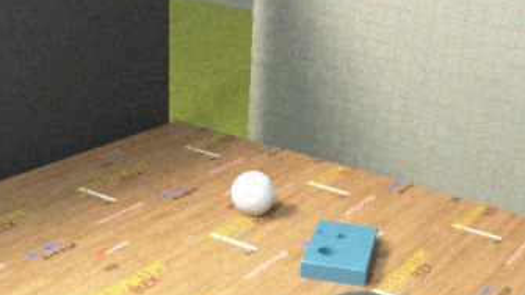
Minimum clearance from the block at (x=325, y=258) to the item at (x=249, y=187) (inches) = 2.8 inches
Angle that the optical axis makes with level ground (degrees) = 19 deg
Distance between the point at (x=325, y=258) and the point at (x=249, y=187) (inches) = 6.6 inches
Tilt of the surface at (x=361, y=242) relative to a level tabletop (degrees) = 0 deg
